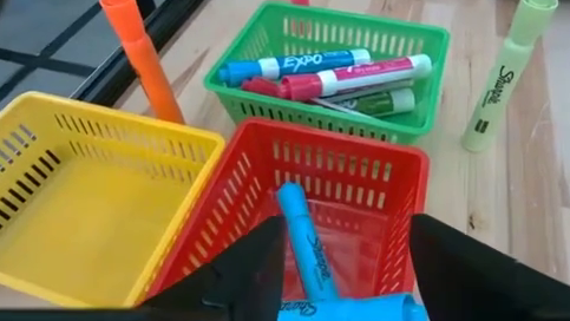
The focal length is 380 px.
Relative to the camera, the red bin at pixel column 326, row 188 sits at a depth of 25.2 cm.
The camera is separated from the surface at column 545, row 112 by 29.5 cm.
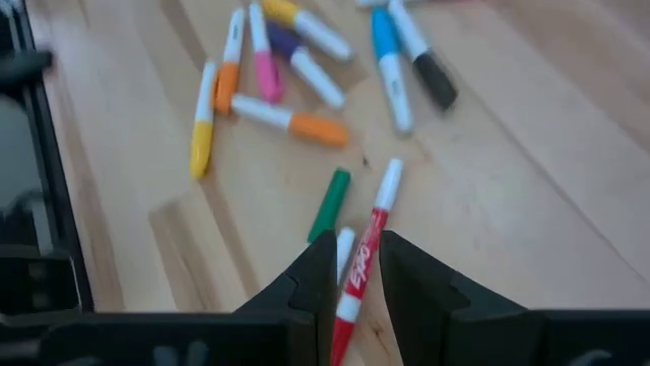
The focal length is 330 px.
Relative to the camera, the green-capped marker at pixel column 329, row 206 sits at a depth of 18.6 cm.
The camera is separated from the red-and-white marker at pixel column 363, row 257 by 17.3 cm.
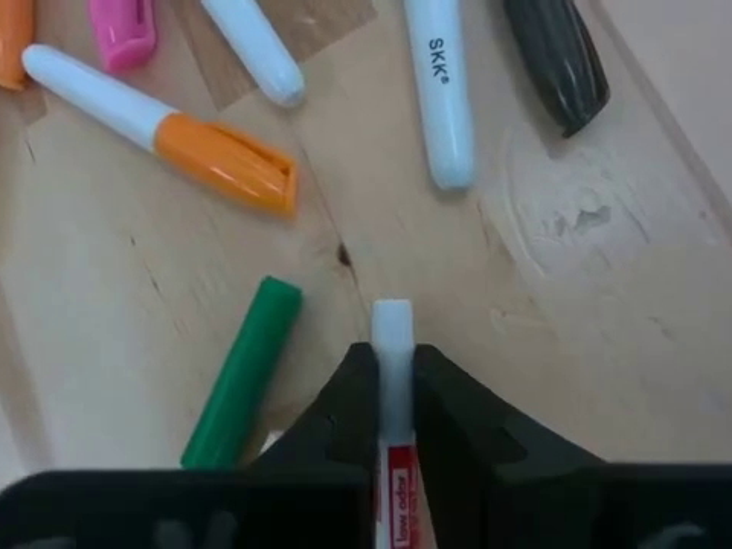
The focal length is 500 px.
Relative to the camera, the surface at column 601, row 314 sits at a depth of 8.8 cm.
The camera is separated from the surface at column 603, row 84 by 8.9 cm.
